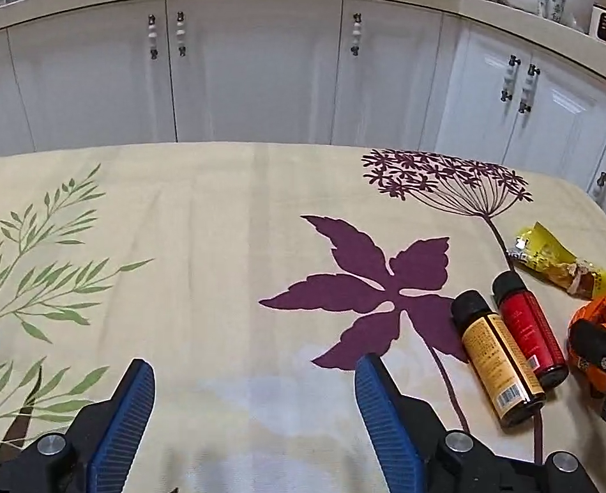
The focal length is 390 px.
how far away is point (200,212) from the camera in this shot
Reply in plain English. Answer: The distance from the camera to point (200,212) is 252 mm.
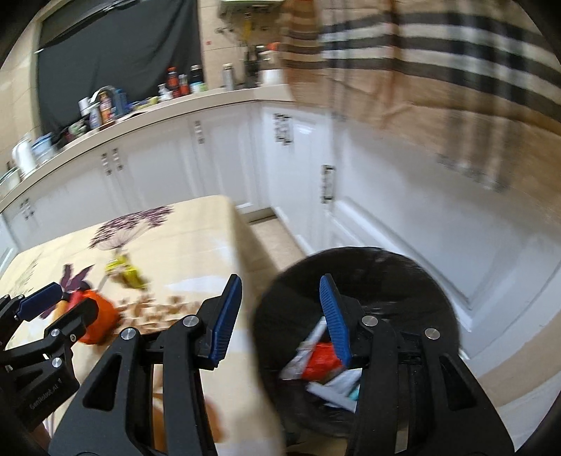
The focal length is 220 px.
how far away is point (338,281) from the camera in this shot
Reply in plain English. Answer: The distance from the camera to point (338,281) is 338 mm.
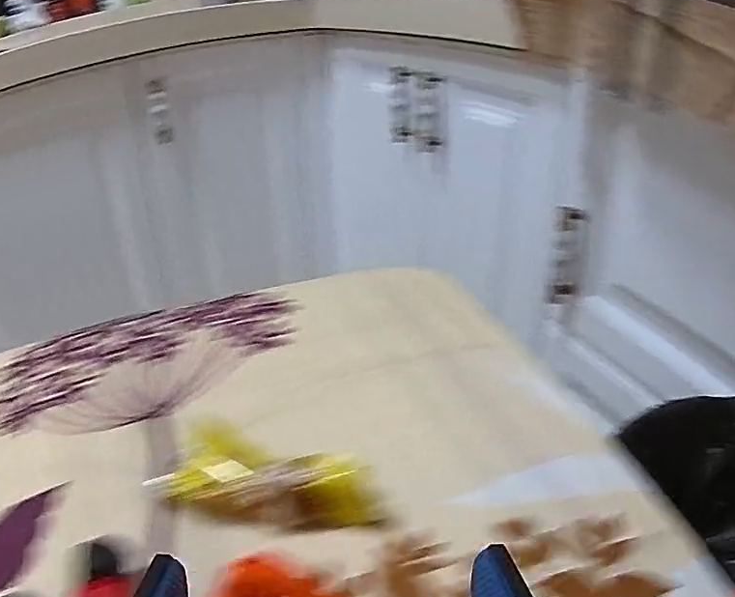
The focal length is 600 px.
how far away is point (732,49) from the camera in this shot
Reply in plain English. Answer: The distance from the camera to point (732,49) is 348 mm.
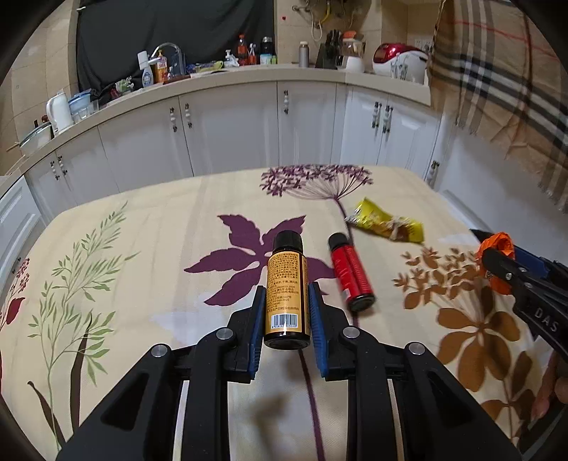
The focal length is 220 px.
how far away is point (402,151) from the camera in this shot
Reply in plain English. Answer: The distance from the camera to point (402,151) is 670 mm.
